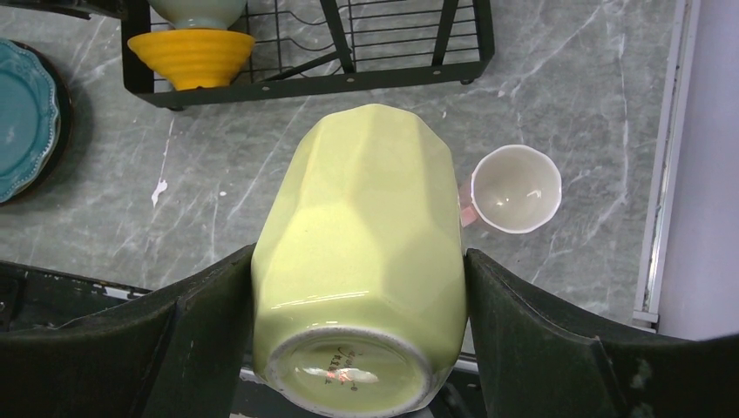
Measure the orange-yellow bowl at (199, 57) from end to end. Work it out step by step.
Actual span ~ 10.8 cm
Endpoints: (144, 62), (249, 54)
Span in pixels = sqrt((249 - 144)**2 + (62 - 54)**2) = 105 px
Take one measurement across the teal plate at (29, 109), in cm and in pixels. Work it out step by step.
Actual span ~ 15.7 cm
Endpoints: (29, 52), (29, 183)
Span in pixels = 183 - 52 = 131 px
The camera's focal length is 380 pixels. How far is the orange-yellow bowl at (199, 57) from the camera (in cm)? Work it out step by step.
Distance = focal length * actual span / span in pixels = 380 * 10.8 / 105 = 39.1 cm
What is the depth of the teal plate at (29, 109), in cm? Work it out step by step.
Distance = focal length * actual span / span in pixels = 380 * 15.7 / 131 = 45.5 cm
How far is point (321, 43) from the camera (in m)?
0.479
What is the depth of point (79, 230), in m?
0.474
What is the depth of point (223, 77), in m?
0.422
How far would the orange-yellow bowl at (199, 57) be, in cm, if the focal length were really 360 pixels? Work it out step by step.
Distance = focal length * actual span / span in pixels = 360 * 10.8 / 105 = 37.0 cm
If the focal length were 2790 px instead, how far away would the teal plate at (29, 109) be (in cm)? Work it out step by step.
Distance = focal length * actual span / span in pixels = 2790 * 15.7 / 131 = 334.4 cm
